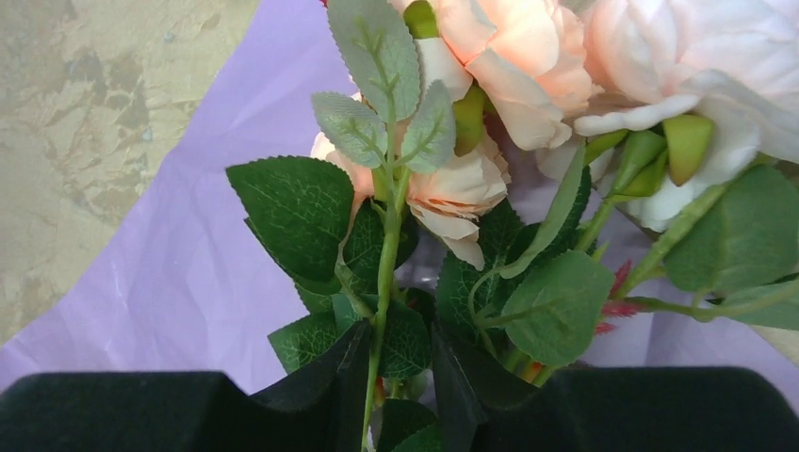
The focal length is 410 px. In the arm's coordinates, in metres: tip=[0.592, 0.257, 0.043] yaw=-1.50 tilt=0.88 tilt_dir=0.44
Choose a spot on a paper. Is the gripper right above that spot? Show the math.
Paper: at (175, 305)
Going straight down, the gripper lands at: (400, 331)
Gap right in the image ~ -0.137 m
Gap up in the image ~ 0.002 m
Image right, in the arm's axes = (cos(yaw), sin(yaw)) = (cos(-1.50), sin(-1.50)) = (0.071, -0.997)
Image up, in the arm's axes = (-sin(yaw), cos(yaw)) = (0.997, 0.071)
Move = gap right * image right + gap up * image up = -0.137 * (0.071, -0.997) + 0.002 * (0.997, 0.071) = (-0.008, 0.137) m
Target = tip + move = (0.592, 0.257) + (-0.008, 0.137) = (0.584, 0.394) m
Length of the move = sqrt((-0.008)**2 + 0.137**2) = 0.137 m
Lined up (within 0.02 m)? 0.137 >= 0.02, so no
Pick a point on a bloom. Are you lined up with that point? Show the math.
Bloom: at (509, 42)
Going straight down, the gripper lands at: (400, 331)
Gap right in the image ~ 0.045 m
Gap up in the image ~ 0.080 m
Image right, in the arm's axes = (cos(yaw), sin(yaw)) = (cos(-1.50), sin(-1.50)) = (0.071, -0.997)
Image up, in the arm's axes = (-sin(yaw), cos(yaw)) = (0.997, 0.071)
Move = gap right * image right + gap up * image up = 0.045 * (0.071, -0.997) + 0.080 * (0.997, 0.071) = (0.083, -0.039) m
Target = tip + move = (0.592, 0.257) + (0.083, -0.039) = (0.675, 0.218) m
Length of the move = sqrt(0.083**2 + (-0.039)**2) = 0.092 m
Lined up (within 0.02 m)? 0.092 >= 0.02, so no
